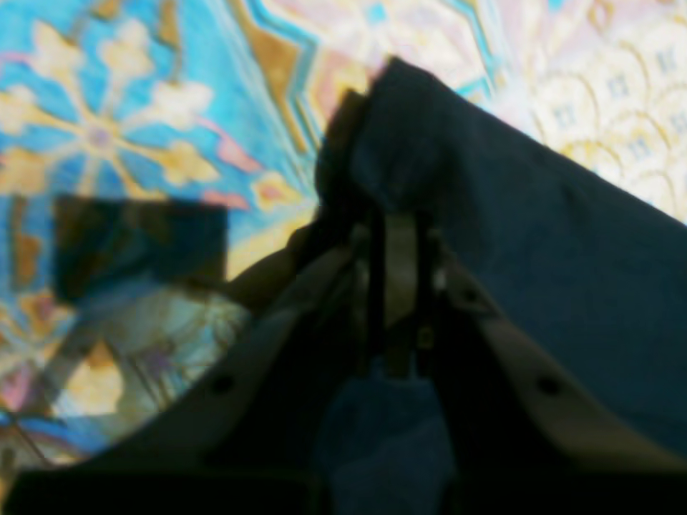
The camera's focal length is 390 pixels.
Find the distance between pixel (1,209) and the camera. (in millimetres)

119 mm.

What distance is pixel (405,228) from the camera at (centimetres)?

10.2 cm.

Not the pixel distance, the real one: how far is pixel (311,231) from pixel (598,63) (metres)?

0.132 m.

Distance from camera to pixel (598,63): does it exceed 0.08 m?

Yes.

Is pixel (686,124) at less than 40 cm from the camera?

Yes.

